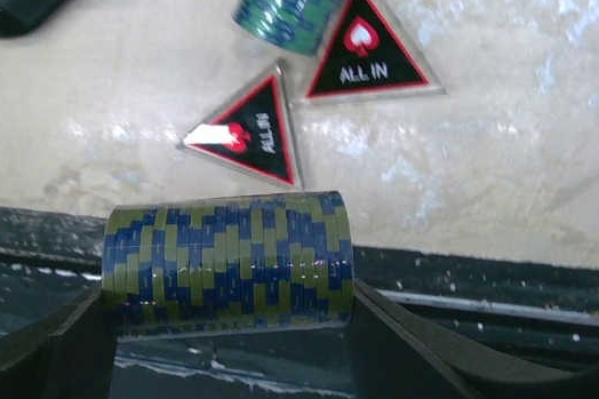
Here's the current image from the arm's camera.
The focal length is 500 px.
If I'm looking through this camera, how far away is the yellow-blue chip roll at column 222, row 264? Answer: 12.9 cm
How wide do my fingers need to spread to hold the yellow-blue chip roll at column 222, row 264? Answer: 3.6 cm
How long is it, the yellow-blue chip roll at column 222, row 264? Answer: 6.5 cm
